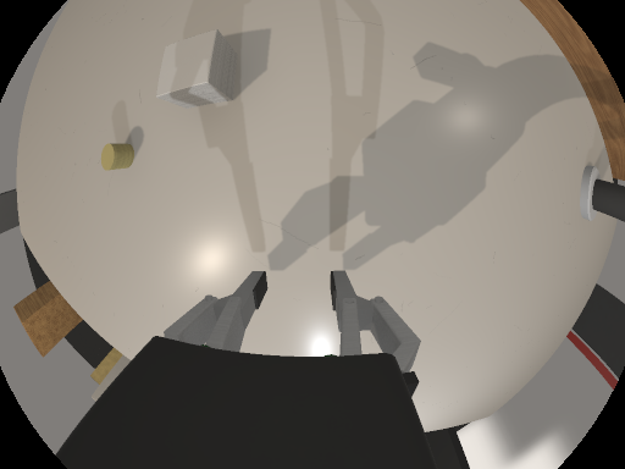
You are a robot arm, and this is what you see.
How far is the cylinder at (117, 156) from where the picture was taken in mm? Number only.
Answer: 111
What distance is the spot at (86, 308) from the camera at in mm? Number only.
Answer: 200
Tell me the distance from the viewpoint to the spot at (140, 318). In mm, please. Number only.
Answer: 188
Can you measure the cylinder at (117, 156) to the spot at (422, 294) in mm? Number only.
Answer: 288
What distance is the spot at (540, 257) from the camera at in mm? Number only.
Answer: 154
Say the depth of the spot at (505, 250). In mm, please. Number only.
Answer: 152
